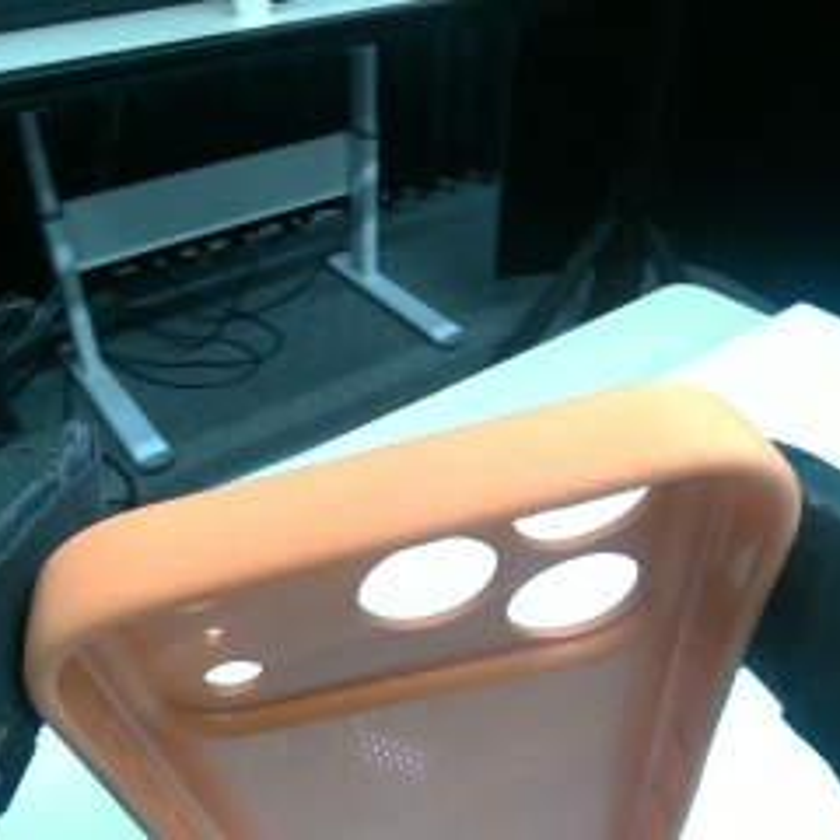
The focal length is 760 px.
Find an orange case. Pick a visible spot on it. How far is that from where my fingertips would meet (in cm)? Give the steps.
Where the fingertips would meet: pixel (393, 470), depth ≈ 11.4 cm
Orange case: pixel (460, 715), depth ≈ 9.2 cm
Forward = object depth - fingertip depth = 9.2 - 11.4 = -2.2 cm
Right of the fingertips ≈ 0.6 cm
Down from the fingertips ≈ 2.8 cm
Straight-line distance = √(forward² + right² + down²) = √((-2.2)² + 0.6² + 2.8²) = 3.6 cm
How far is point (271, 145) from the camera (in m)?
1.923
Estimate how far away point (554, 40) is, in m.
1.399
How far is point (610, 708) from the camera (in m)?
0.094
